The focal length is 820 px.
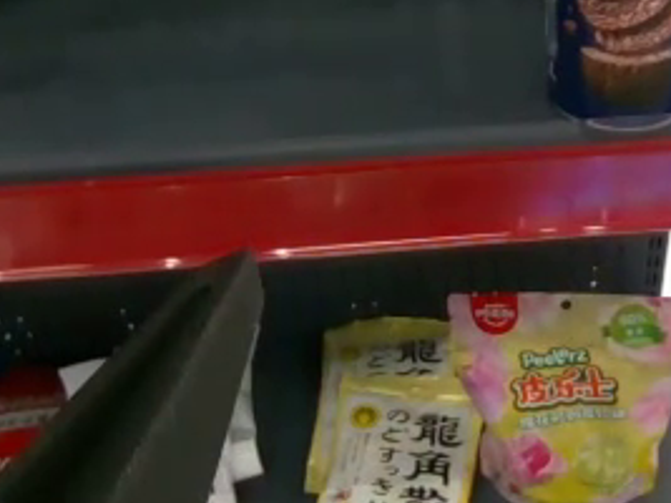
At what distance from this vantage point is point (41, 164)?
393 mm

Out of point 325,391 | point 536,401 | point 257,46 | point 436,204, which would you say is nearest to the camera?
point 436,204

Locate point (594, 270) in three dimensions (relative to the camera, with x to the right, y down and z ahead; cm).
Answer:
(25.1, 1.8, 77.6)

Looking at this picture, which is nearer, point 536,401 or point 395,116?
point 395,116

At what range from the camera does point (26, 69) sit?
47.1cm

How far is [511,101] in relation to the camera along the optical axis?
1.233 ft

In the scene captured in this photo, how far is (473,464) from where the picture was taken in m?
0.71

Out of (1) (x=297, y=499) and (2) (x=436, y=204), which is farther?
(1) (x=297, y=499)

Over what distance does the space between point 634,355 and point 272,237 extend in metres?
0.33

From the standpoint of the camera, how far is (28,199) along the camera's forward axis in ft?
1.26

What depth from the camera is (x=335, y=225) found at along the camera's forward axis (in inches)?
14.67

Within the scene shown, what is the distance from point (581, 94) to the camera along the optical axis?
0.35 metres

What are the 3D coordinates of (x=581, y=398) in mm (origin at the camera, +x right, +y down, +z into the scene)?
(189, 113, 612)

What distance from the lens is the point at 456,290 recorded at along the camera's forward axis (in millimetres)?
836

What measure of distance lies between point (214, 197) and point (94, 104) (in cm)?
9.7

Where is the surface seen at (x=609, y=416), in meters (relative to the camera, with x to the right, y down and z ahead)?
(0.212, 0.127, 0.612)

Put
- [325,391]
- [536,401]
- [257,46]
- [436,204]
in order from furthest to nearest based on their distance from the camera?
[325,391] → [536,401] → [257,46] → [436,204]

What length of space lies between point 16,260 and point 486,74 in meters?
0.23

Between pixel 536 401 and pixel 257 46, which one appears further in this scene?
pixel 536 401

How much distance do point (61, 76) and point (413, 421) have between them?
42.6 cm

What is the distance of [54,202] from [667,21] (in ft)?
0.86

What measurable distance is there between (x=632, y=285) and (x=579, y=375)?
0.22m

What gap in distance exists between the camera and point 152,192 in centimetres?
37.5
